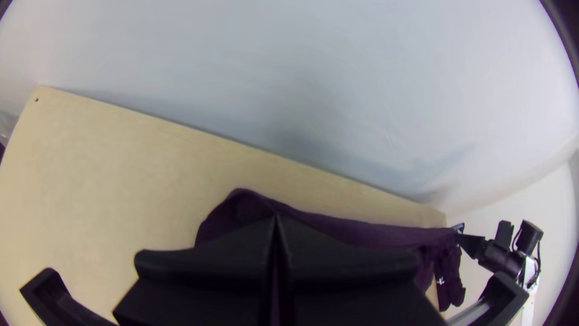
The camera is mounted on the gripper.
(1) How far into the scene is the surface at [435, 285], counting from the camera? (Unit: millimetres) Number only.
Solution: 428
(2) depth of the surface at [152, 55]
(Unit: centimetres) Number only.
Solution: 17.1
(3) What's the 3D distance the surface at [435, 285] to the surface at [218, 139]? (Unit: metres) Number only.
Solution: 0.733
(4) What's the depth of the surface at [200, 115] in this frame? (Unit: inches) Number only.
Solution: 10.6
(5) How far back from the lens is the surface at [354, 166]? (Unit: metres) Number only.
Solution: 0.404
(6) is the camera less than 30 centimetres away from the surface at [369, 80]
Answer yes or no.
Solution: Yes
